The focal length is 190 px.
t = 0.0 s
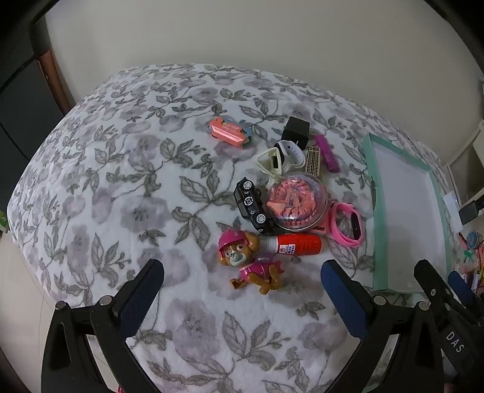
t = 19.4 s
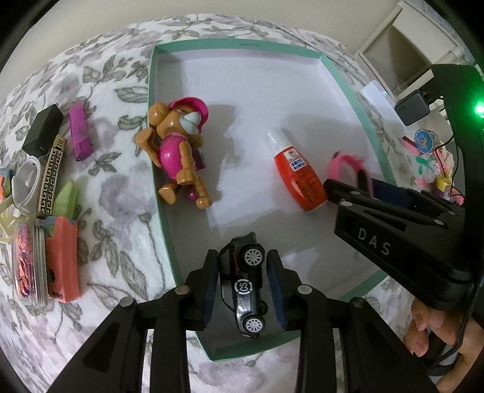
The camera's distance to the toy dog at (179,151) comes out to 0.099 m.
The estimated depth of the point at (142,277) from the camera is 0.117 m.
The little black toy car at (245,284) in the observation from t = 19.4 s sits 0.101 m from the camera.
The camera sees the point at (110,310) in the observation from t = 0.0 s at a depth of 0.056 m.
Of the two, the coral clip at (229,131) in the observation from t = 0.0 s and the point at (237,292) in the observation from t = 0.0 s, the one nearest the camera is the point at (237,292) in the observation from t = 0.0 s.
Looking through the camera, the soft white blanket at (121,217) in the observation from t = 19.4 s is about 0.122 m away.
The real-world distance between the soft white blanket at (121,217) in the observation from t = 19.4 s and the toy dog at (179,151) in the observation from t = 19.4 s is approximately 0.073 m.
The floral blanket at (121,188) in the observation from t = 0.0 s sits 0.237 m from the camera.
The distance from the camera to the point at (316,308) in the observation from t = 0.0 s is 0.180 m.
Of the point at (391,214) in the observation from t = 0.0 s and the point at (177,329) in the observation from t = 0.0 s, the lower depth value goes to the point at (177,329) in the observation from t = 0.0 s.
